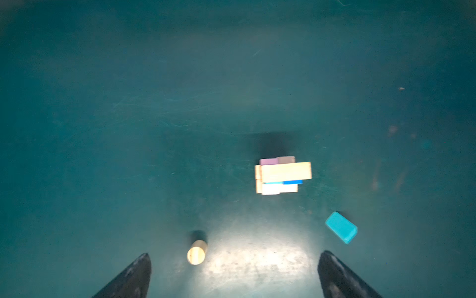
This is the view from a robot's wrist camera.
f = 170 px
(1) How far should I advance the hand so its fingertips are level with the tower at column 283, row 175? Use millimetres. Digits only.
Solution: 154
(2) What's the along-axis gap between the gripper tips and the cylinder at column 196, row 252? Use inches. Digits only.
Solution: 5.4
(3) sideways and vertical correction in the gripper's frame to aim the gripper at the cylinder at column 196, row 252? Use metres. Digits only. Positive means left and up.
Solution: [0.066, -0.176]
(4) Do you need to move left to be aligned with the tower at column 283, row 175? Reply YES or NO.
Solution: NO
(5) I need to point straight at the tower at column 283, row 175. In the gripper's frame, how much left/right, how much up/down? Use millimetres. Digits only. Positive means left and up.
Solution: [-75, -41]
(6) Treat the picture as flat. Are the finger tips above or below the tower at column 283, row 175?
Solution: below
